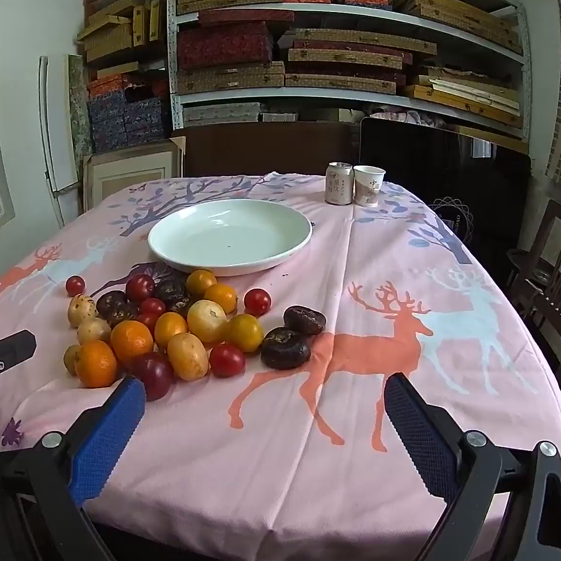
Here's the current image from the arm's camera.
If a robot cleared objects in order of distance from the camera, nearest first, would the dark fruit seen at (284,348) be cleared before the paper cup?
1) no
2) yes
2)
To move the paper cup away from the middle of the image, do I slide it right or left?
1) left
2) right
2)
